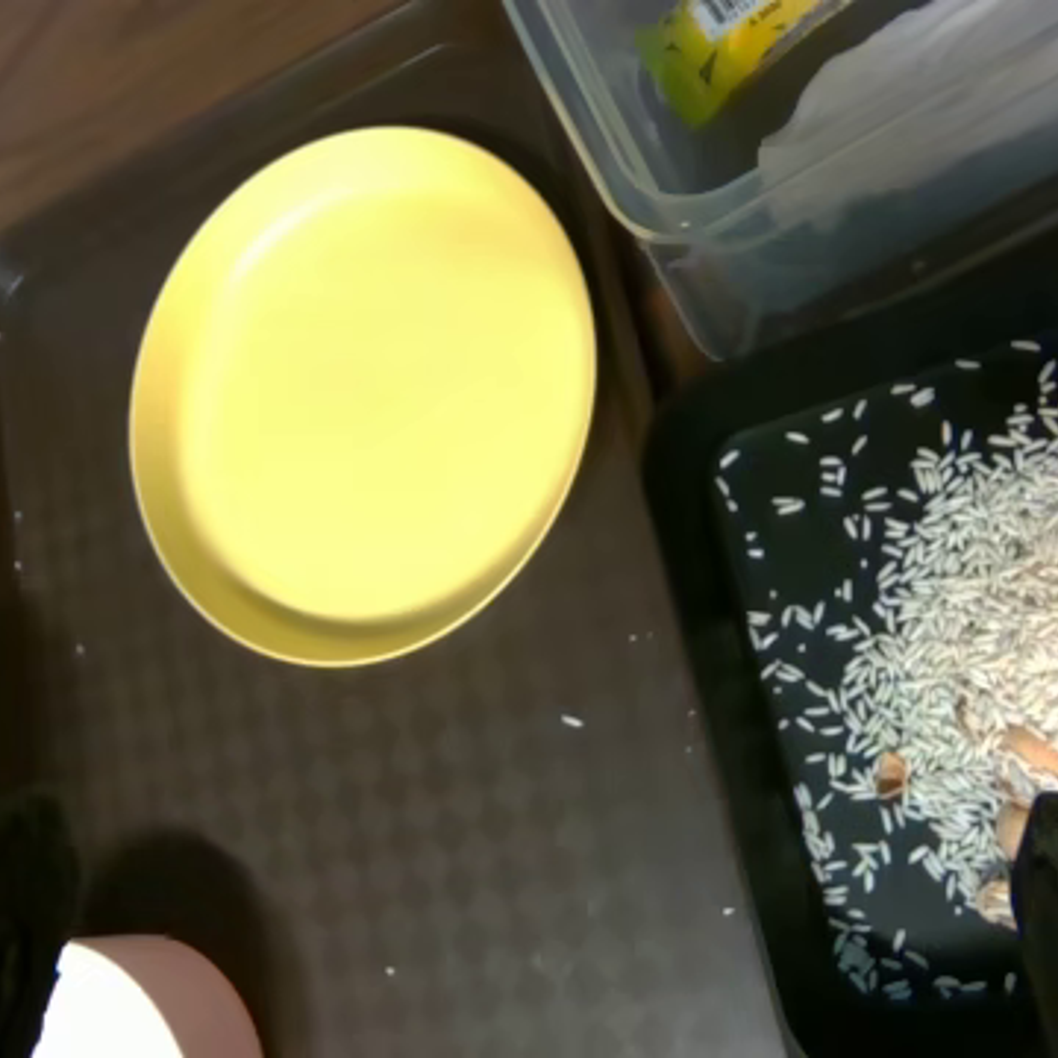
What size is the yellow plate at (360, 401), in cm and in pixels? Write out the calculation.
True size ~ 18.6 cm
Edge pixels: (239, 640), (483, 151)
Size in the image = sqrt((483 - 239)**2 + (640 - 151)**2) = 546 px
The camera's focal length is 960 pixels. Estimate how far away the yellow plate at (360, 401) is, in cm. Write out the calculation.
Depth = focal length * true size / size in the image = 960 * 18.6 / 546 = 32.7 cm
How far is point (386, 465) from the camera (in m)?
0.329
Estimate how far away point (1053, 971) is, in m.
0.088
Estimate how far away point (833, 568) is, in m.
0.272
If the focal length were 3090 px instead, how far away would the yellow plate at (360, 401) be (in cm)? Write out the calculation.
Depth = focal length * true size / size in the image = 3090 * 18.6 / 546 = 105.3 cm
